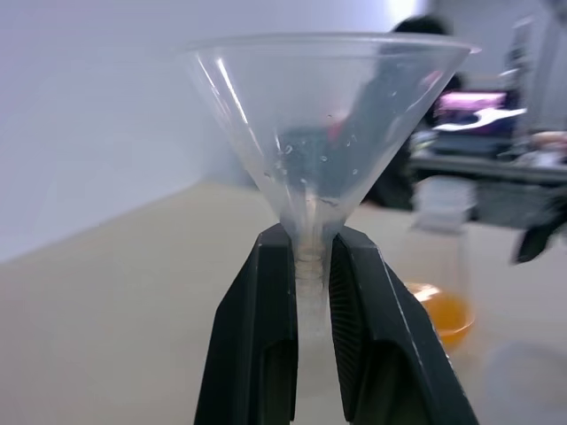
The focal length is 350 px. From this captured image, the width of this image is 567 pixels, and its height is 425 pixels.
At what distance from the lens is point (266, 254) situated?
7.3 centimetres

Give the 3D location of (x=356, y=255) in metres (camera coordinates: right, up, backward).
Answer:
(0.015, -0.009, -0.074)

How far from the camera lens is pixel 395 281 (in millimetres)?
68

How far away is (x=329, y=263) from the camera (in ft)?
0.299

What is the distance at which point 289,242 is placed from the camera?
78 millimetres

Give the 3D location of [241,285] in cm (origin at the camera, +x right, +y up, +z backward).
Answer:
(-0.8, -1.4, -6.8)

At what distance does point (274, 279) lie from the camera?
0.223ft

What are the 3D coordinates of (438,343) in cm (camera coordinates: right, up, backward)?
(2.7, -2.2, -6.0)

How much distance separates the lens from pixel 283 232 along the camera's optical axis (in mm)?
83

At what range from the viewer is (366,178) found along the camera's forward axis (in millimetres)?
86

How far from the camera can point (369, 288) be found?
65 millimetres

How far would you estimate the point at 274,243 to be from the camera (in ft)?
0.251
